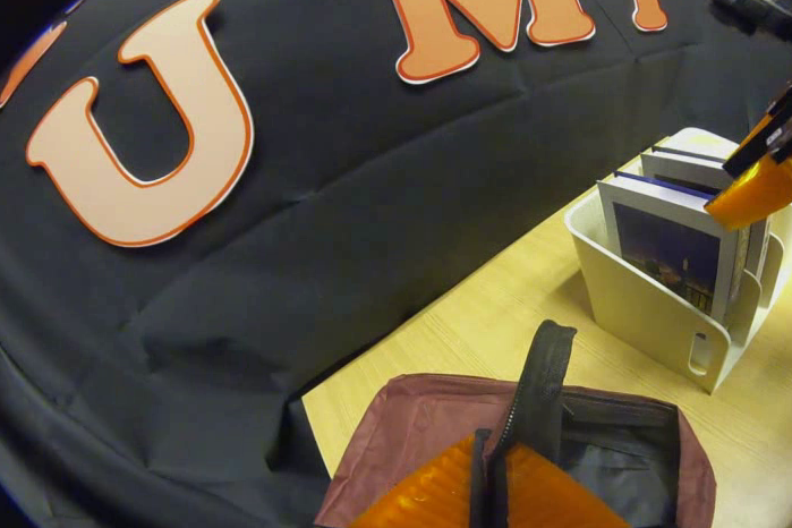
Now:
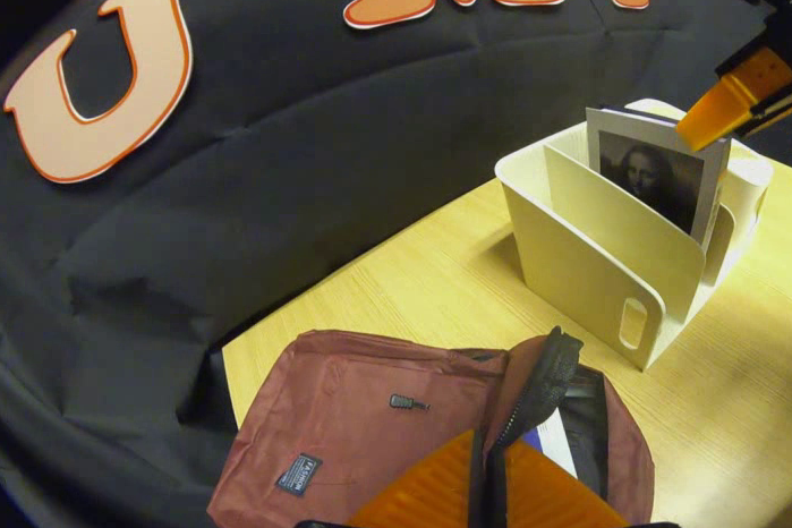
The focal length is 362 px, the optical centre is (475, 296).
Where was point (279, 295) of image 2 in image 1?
[357, 344]
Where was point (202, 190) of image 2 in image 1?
[277, 253]
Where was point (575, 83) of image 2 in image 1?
[613, 115]
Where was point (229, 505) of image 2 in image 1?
out of view
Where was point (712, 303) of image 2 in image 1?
[767, 323]
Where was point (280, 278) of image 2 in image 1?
[358, 329]
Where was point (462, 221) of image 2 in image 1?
[526, 263]
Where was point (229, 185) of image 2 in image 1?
[304, 246]
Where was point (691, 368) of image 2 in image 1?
[754, 387]
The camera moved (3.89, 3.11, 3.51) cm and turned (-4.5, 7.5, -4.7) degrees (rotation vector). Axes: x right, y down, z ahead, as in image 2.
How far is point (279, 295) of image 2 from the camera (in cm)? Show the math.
Same point in image 1: (357, 344)
Lens distortion: too large to triangulate
Estimated depth ≈ 54.0 cm
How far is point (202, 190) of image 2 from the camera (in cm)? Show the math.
Same point in image 1: (277, 253)
Lens distortion: too large to triangulate
Estimated depth ≈ 33.6 cm
